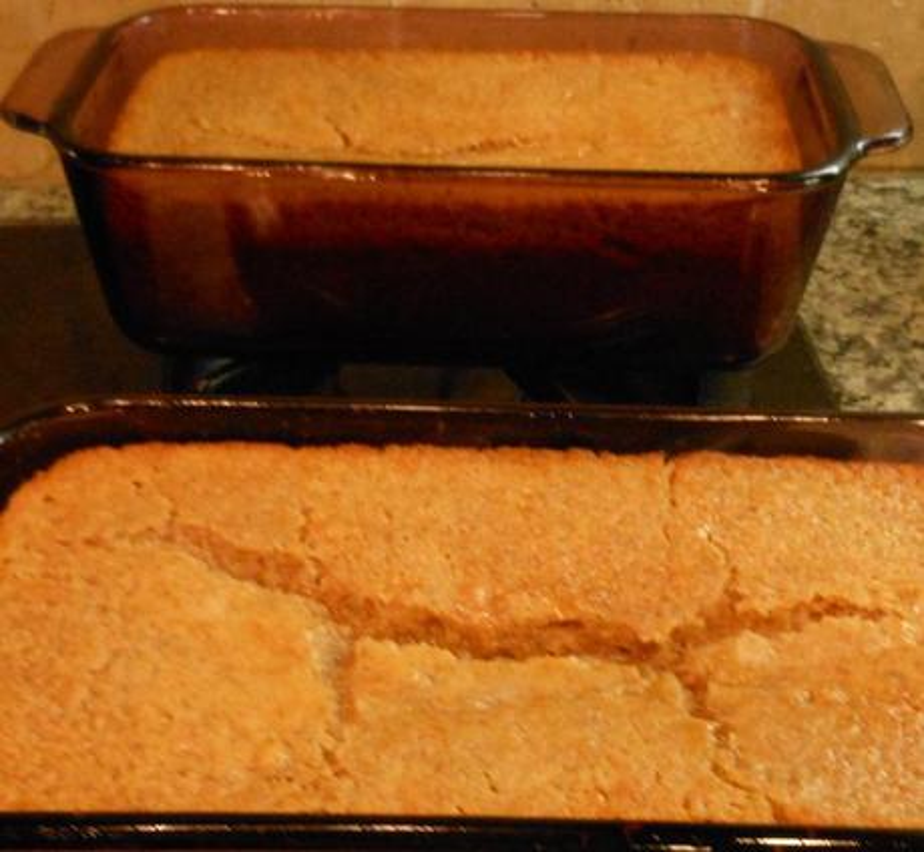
<question>Report the longest visible dimension of the baked bread loaf at x=467, y=109. I need it in metres.</question>
<answer>0.213</answer>
<question>How far does the baked bread loaf at x=467, y=109 lie from the point of view of this shot in metres?</question>
<answer>0.583</answer>
